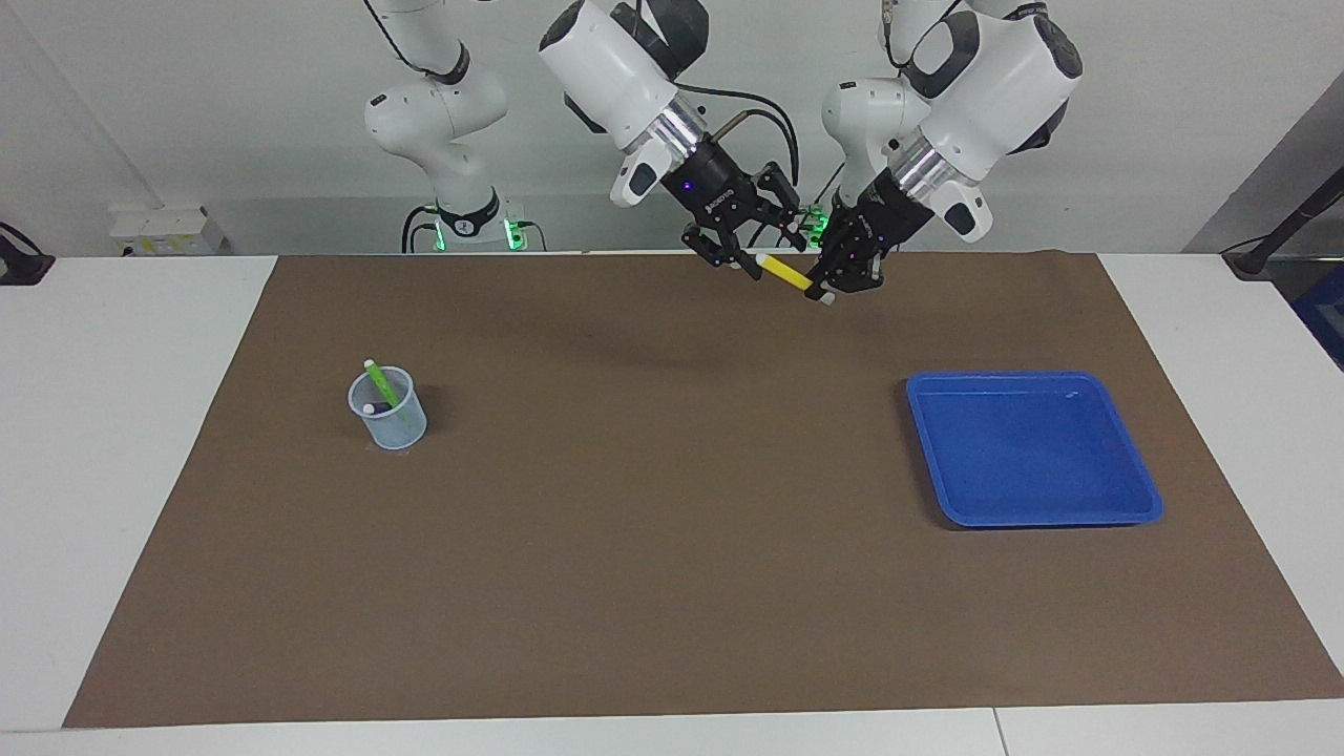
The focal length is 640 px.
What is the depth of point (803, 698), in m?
0.79
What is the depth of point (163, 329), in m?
1.11
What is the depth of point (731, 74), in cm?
162.0
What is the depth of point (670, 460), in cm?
98.6
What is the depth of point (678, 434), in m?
1.01
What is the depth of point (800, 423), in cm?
102.7
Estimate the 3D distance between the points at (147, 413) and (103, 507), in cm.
16.1
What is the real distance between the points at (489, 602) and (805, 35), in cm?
143.6
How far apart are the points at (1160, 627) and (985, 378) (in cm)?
40.9
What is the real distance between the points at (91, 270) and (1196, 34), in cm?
248.3
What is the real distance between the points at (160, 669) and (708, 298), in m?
0.94
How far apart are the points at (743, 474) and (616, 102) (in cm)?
56.1
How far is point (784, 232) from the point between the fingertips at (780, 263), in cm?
5.0
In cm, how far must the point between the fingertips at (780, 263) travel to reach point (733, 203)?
10.3
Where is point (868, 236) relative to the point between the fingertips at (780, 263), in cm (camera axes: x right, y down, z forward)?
9.1, -2.1, -4.8
